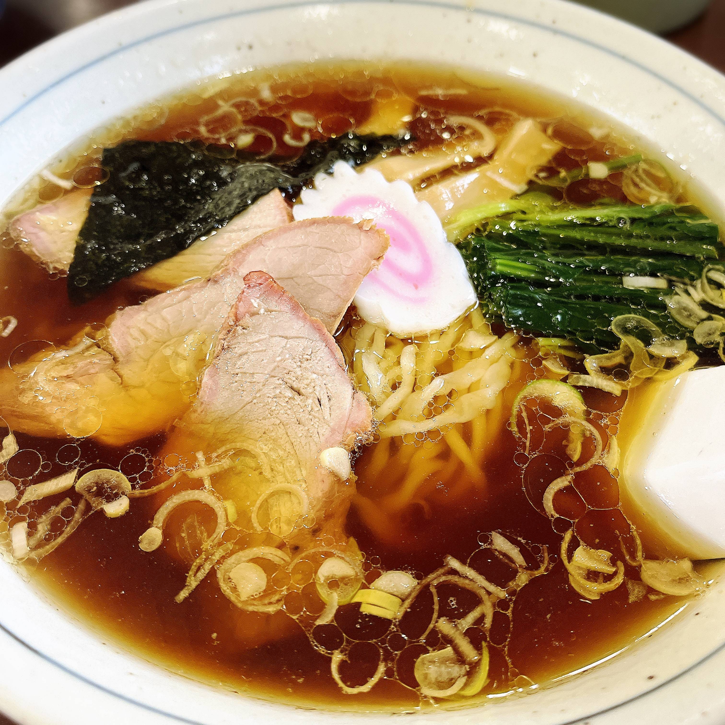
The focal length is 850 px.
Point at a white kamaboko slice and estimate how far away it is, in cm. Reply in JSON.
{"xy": [409, 259], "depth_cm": 19.7}
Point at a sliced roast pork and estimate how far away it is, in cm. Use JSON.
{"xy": [167, 274], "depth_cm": 19.5}
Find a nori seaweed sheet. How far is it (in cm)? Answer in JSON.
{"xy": [183, 200], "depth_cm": 20.6}
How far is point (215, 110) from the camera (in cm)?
22.9
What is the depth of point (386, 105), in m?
0.23
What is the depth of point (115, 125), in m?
0.22
